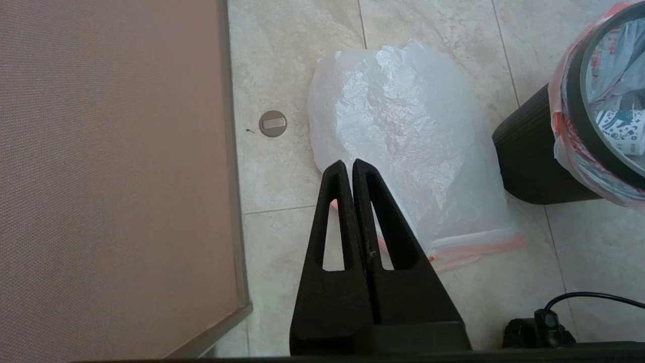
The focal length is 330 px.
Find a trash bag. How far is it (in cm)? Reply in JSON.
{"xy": [397, 117], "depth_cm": 54.0}
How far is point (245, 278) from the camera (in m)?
0.611
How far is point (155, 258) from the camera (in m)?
0.341
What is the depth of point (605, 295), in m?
0.624
